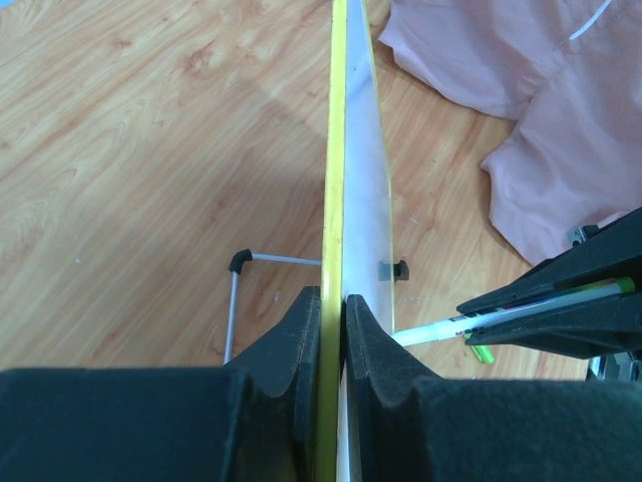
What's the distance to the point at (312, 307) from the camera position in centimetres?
12.1

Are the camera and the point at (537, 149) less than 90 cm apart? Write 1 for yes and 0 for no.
1

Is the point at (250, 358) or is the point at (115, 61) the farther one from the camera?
point at (115, 61)

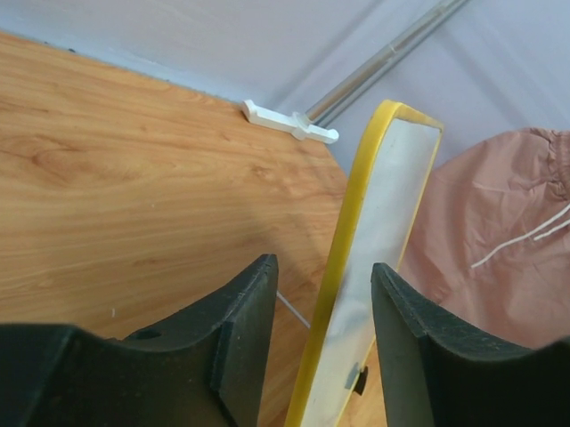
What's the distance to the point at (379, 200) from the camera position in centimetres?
15.0

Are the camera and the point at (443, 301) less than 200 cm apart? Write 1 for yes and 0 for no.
1

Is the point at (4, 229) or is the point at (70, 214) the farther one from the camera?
point at (70, 214)

